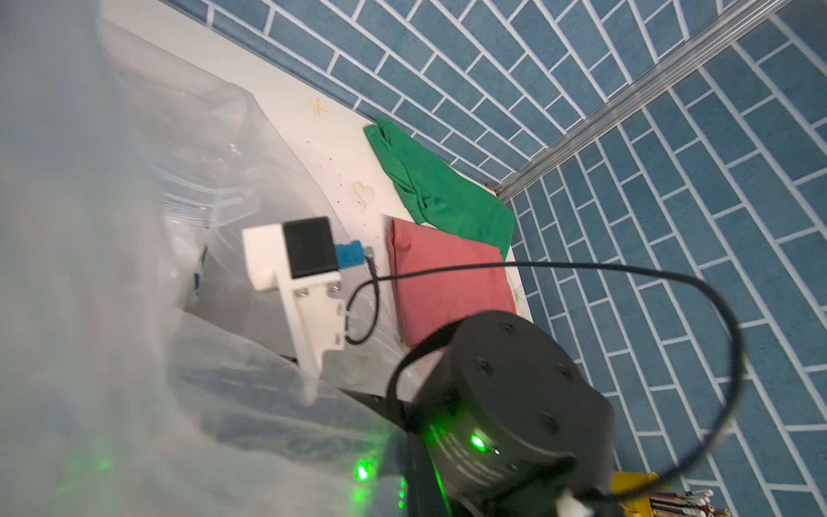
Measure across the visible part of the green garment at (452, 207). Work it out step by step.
True size ≈ 30.5 cm
Endpoints: (374, 151), (509, 248)
Size in pixels = √((509 - 374)² + (248 - 151)²) = 166 px
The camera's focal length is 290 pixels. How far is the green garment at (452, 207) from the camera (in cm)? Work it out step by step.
Depth = focal length × true size / size in pixels = 290 × 30.5 / 166 = 53.3 cm
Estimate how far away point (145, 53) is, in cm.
29.1
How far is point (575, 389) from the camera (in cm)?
10.9
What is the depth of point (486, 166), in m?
0.668
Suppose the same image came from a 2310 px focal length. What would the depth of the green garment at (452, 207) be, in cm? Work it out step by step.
Depth = focal length × true size / size in pixels = 2310 × 30.5 / 166 = 424.4 cm
